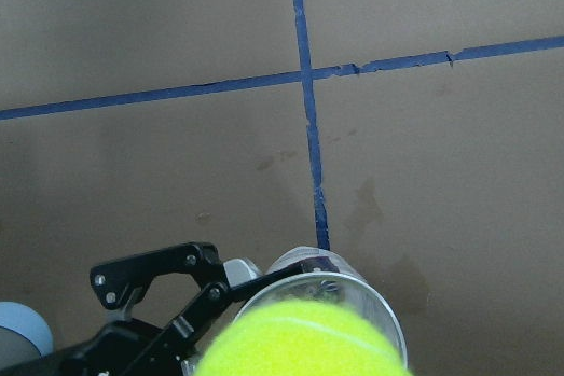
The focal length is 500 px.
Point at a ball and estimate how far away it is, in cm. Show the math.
Pixel: (296, 346)
Opposite edges: (208, 346), (394, 346)
Apparent span = 394 - 208 = 186 px
Real span: about 6.0 cm
Depth = focal length * real span / apparent span = 500 * 6.0 / 186 = 16.1 cm
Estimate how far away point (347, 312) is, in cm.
16.6
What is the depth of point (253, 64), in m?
0.47
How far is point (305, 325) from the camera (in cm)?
15.6
